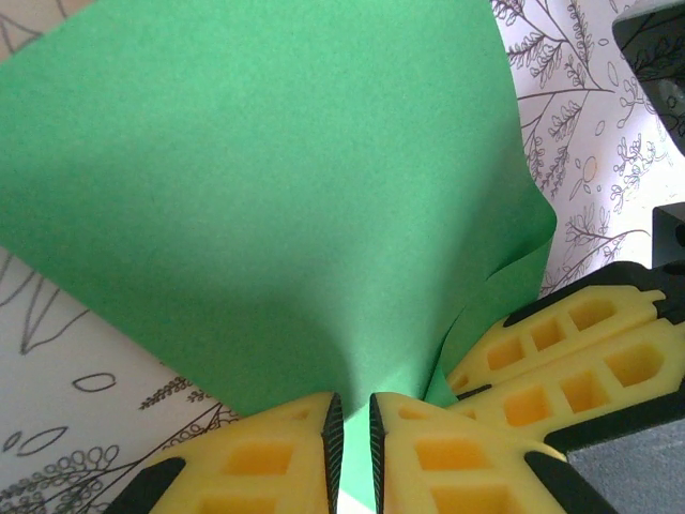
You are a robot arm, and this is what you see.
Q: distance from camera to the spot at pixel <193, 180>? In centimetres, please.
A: 6.4 centimetres
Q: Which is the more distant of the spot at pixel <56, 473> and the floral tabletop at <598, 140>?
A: the floral tabletop at <598, 140>
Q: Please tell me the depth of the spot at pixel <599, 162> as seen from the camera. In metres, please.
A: 0.145 metres
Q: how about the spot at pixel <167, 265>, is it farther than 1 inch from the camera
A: yep
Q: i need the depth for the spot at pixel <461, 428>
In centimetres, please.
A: 7.1 centimetres
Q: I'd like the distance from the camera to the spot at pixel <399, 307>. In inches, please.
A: 3.9 inches
